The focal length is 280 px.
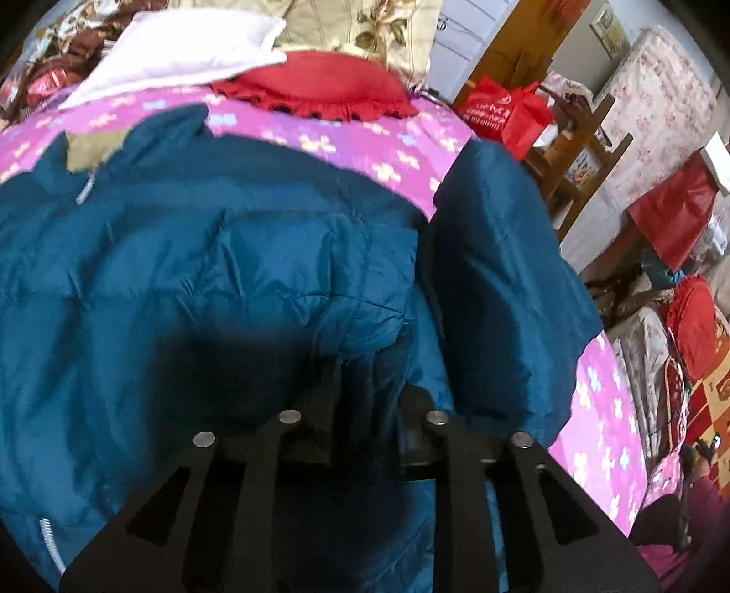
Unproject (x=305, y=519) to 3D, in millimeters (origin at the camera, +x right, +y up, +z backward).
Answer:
(-23, -91, -88)

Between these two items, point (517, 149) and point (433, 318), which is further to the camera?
point (517, 149)

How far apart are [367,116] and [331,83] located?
85mm

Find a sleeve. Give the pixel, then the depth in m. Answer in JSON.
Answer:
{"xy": [502, 283], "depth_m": 0.126}

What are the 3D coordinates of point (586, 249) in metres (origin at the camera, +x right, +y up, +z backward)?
(1.243, 0.274, -1.169)

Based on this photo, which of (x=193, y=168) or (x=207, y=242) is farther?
(x=193, y=168)

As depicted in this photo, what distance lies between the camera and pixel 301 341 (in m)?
0.132

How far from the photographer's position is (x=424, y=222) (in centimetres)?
21.5

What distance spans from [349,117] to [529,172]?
80.7cm

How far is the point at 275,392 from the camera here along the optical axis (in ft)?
0.385

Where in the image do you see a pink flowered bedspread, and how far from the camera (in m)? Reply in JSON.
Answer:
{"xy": [347, 142], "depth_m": 0.327}

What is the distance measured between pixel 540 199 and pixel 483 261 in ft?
0.276

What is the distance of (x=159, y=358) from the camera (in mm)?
103

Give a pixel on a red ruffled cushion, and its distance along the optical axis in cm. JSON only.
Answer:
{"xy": [320, 91], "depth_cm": 34.7}

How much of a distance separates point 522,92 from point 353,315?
1175 millimetres

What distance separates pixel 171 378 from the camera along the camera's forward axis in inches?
3.98

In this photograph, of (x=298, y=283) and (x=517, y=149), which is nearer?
(x=298, y=283)

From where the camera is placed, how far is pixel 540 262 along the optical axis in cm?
13.5

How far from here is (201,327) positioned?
11.8 centimetres

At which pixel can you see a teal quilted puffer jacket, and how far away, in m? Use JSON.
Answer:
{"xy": [205, 274], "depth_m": 0.129}

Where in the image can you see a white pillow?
(183, 50)

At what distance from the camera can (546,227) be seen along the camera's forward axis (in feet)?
0.490
